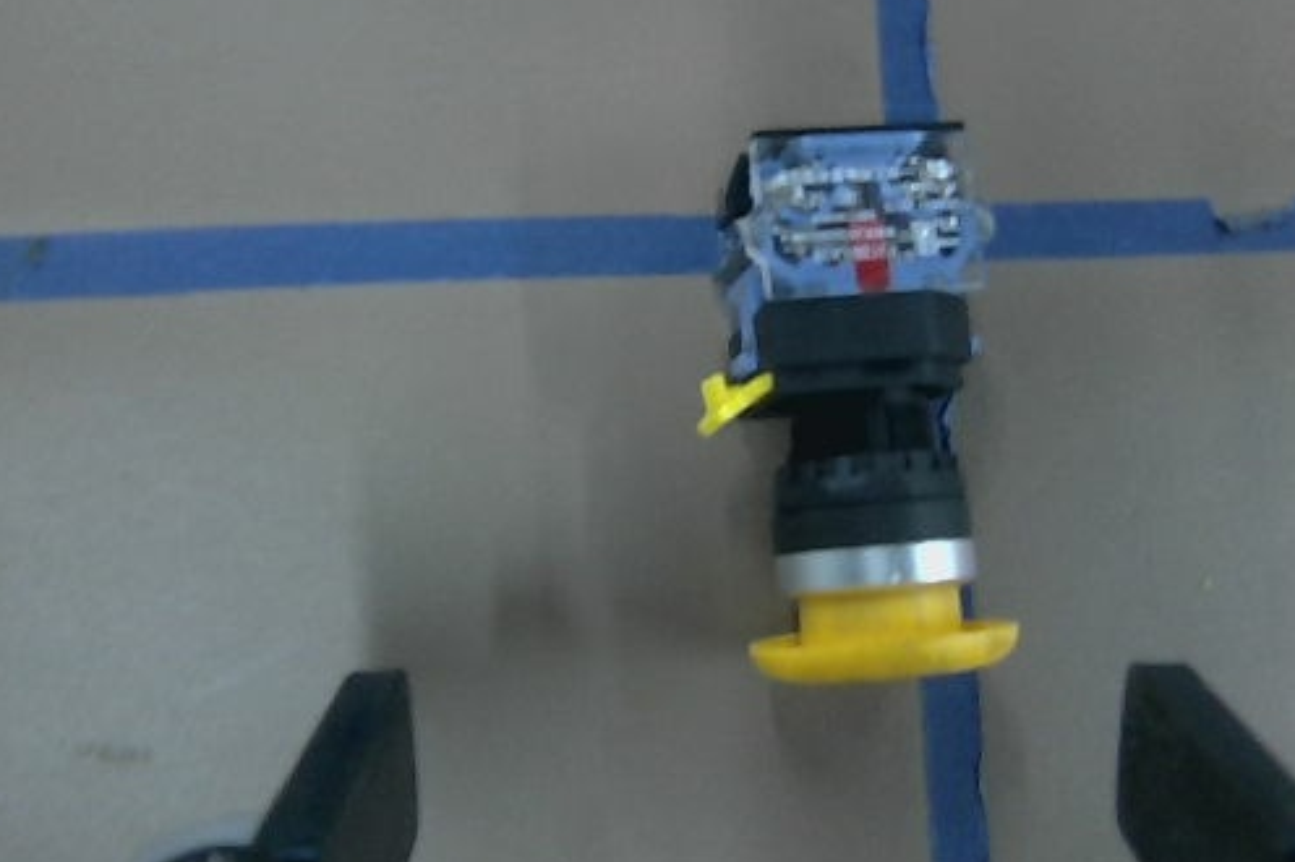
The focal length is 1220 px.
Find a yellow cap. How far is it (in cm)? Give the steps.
Location: (868, 633)
Edges: (879, 590), (887, 681)
Span in pixels = √((887 - 879)² + (681 - 590)²) = 91 px
True span ≈ 1.2 cm
Depth = focal length × true span / span in pixels = 1220 × 1.2 / 91 = 16.1 cm
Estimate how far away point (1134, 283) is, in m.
0.210
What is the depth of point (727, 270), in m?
0.187
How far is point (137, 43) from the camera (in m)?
0.188
